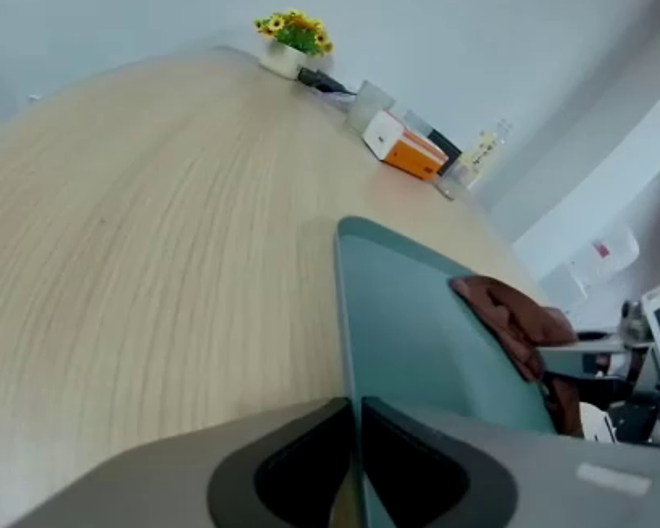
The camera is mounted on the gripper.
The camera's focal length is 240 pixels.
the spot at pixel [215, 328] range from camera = 11 centimeters.
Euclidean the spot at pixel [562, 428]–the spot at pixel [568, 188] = 113 centimeters.
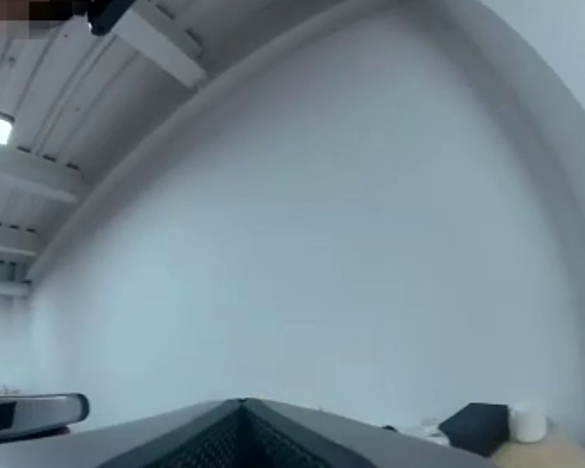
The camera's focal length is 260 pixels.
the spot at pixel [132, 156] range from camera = 159 centimeters.
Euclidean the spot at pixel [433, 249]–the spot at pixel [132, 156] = 185 centimeters.
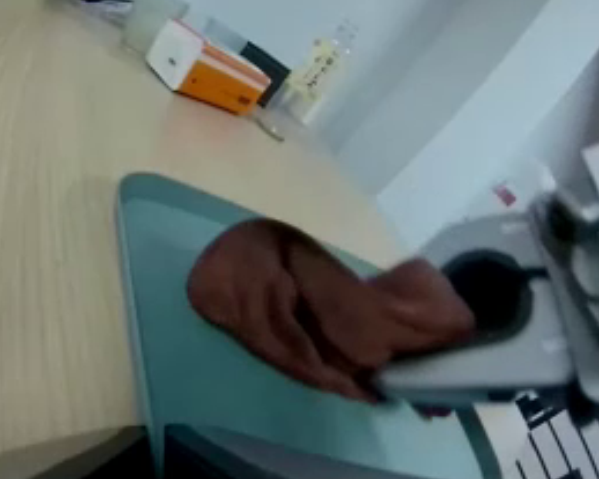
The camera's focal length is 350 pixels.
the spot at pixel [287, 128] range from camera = 75 centimeters.
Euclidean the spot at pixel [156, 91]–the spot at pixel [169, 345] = 34 centimeters.
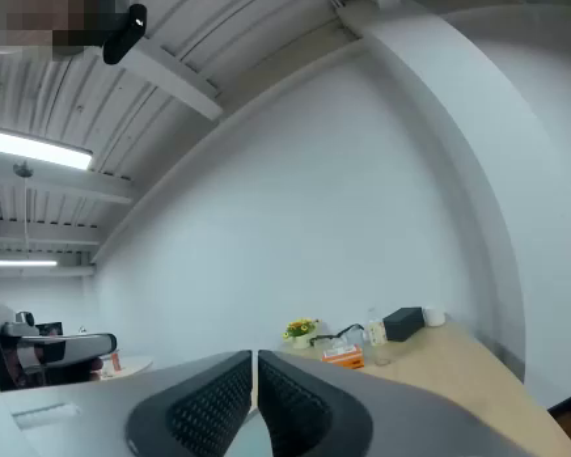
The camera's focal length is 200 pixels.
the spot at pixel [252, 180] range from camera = 147 centimeters.
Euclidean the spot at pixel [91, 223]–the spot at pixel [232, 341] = 330 centimeters.
